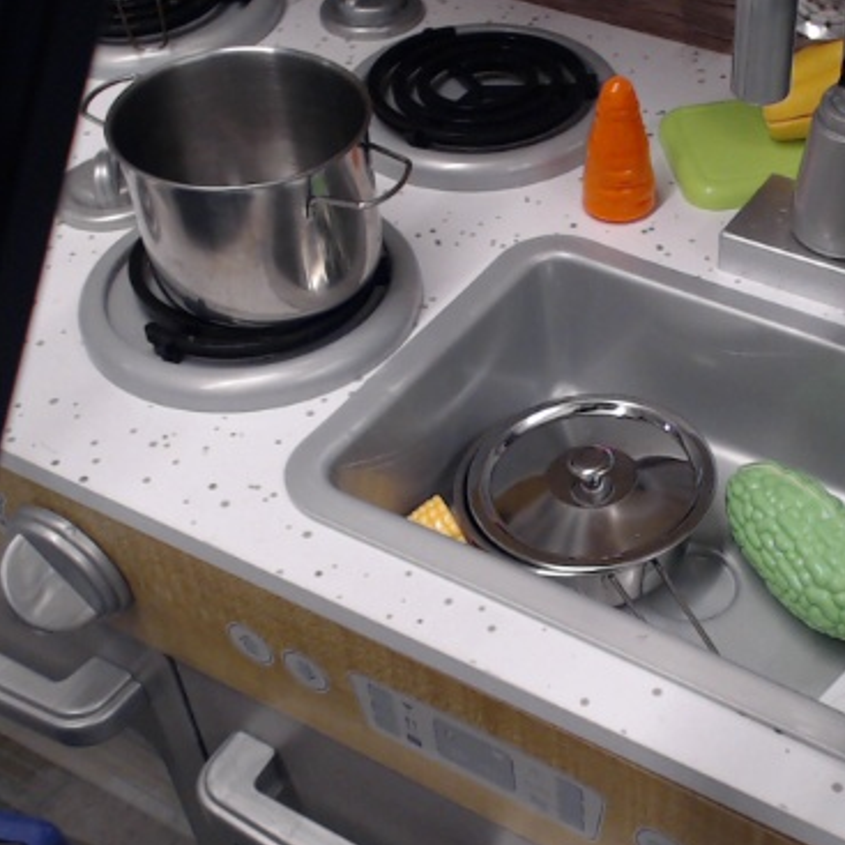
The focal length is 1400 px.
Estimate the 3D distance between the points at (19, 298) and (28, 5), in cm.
3.1
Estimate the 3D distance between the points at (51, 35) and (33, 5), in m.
0.004
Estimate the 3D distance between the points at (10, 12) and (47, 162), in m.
0.02
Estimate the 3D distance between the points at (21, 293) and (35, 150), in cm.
1.6
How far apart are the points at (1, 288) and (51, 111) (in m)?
0.02
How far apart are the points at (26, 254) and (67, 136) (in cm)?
1.3
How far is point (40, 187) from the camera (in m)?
0.15
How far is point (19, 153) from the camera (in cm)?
14.3
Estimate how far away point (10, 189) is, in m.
0.14
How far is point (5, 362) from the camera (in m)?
0.15
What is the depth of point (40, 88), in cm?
14.1
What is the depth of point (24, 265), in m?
0.15
